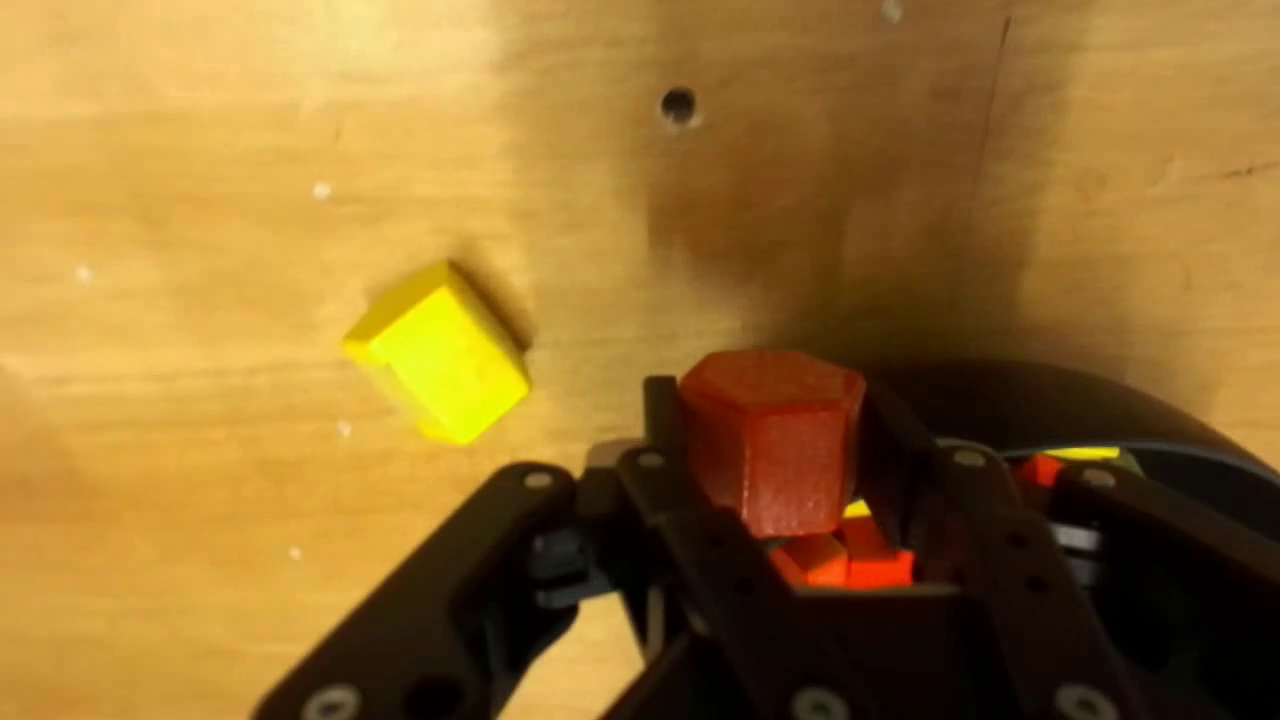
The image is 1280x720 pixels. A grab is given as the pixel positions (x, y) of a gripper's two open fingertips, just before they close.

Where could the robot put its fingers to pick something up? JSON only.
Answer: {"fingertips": [[383, 237], [514, 414]]}

